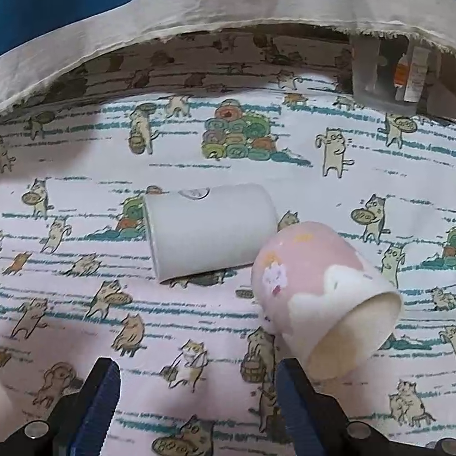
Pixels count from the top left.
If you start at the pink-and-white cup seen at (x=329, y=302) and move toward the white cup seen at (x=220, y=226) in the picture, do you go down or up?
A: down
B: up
B
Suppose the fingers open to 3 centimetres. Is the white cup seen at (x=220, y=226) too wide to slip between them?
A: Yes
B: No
A
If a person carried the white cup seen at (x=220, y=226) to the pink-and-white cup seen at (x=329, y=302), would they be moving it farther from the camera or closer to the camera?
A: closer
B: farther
A
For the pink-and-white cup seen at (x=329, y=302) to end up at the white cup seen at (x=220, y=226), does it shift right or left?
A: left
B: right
A
